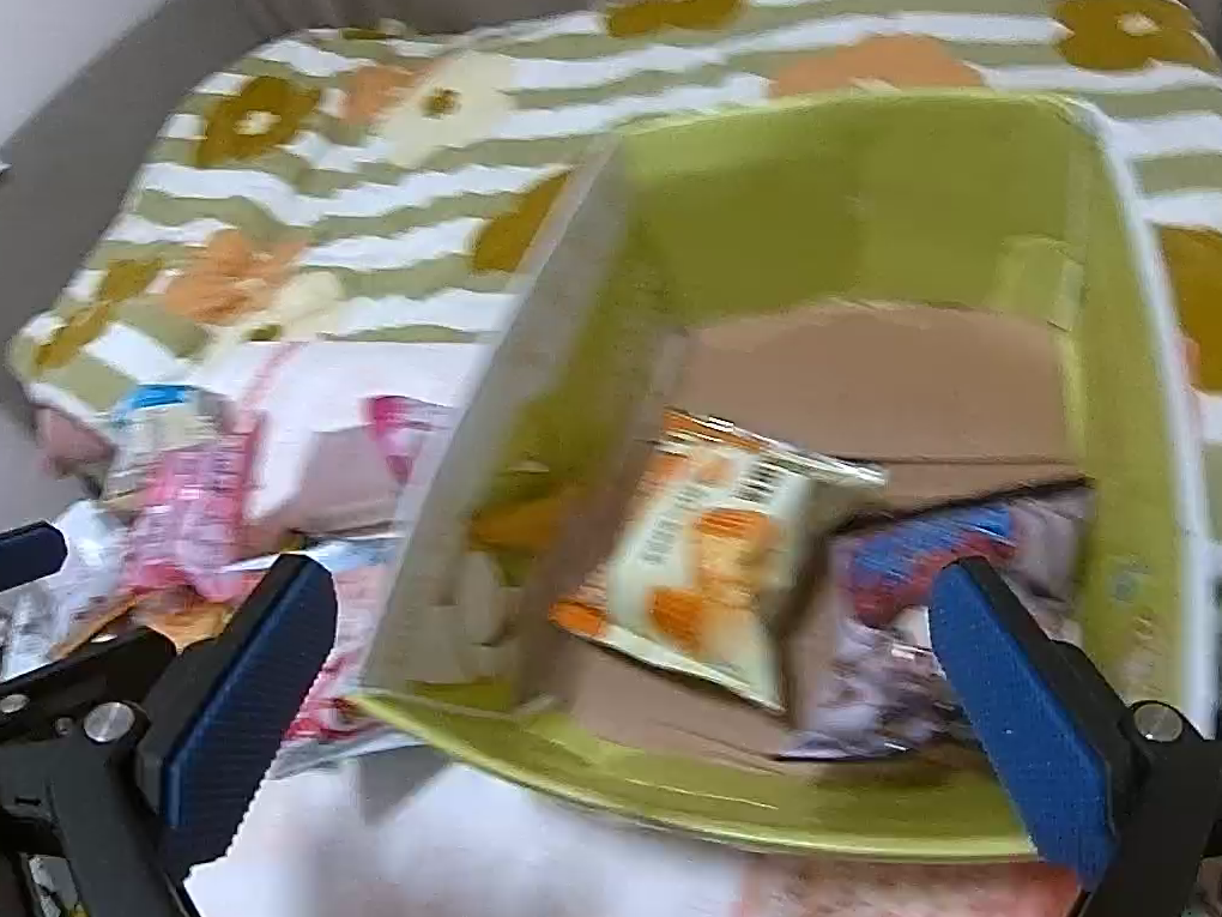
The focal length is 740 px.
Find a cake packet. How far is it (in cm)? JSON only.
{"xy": [695, 586], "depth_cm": 26.6}
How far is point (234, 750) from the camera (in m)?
0.07
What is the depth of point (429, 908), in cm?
25.3
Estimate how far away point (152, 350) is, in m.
0.89
